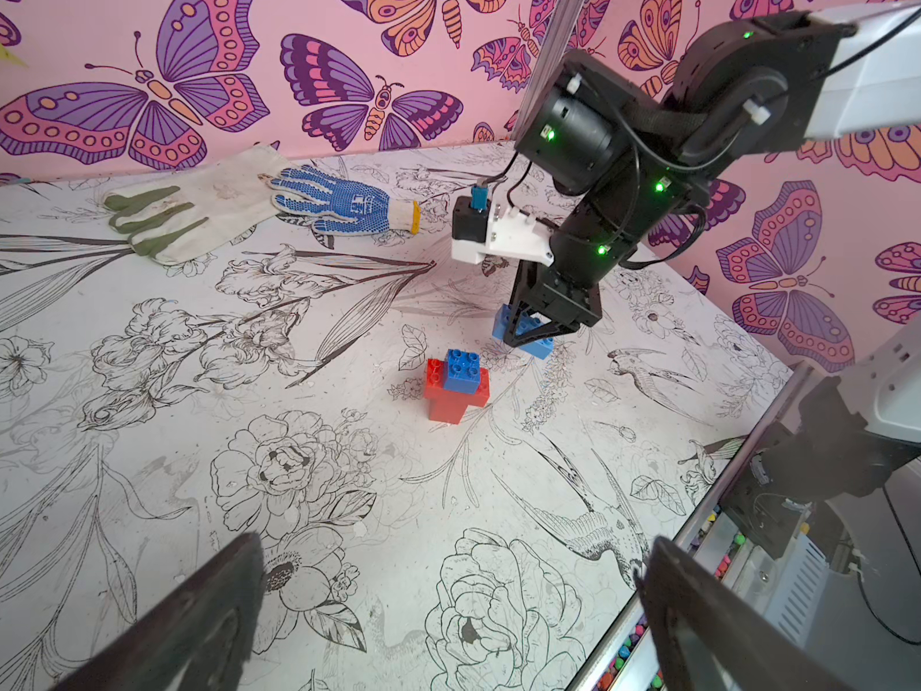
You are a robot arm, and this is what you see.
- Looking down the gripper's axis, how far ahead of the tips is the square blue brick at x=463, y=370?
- 248 millimeters
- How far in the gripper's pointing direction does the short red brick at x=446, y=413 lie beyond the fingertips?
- 260 millimeters
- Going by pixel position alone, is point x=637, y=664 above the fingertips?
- no
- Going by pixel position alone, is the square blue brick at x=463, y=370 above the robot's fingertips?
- yes
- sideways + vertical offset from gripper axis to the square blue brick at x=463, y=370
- 6 millimeters right; 102 millimeters down
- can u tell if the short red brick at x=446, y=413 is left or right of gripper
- left
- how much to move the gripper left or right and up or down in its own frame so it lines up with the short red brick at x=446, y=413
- 11 millimeters left; 157 millimeters down
